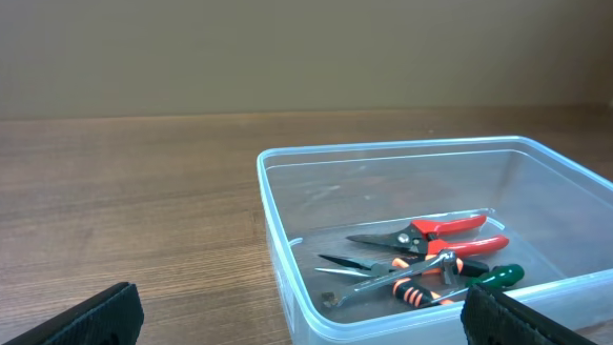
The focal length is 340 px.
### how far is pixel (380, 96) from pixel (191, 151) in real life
About 39.4 cm.

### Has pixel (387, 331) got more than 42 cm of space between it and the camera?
No.

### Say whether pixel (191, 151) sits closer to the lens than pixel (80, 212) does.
No.

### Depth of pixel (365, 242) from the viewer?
About 35.1 cm.

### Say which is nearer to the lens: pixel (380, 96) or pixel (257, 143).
Pixel (257, 143).

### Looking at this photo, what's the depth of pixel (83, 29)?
About 49.4 cm.

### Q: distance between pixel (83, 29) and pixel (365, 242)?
About 49.7 cm.

